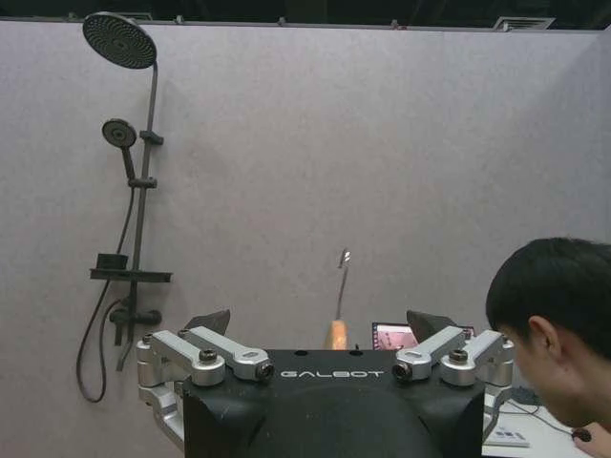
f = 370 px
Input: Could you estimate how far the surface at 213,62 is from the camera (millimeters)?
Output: Roughly 1593 millimeters from the viewpoint.
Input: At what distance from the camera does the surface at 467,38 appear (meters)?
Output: Close to 1.539 meters.
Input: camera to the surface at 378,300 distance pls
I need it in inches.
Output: That's 57.6 inches.
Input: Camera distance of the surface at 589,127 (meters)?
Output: Roughly 1.503 meters from the viewpoint.
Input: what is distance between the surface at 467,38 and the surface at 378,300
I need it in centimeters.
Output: About 113.9 centimeters apart.
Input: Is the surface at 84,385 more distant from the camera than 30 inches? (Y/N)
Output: Y.
